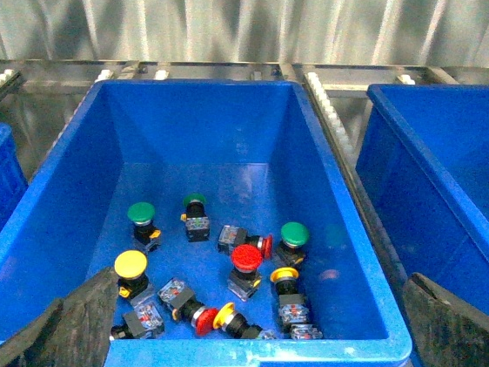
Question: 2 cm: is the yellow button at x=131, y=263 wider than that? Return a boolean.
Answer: True

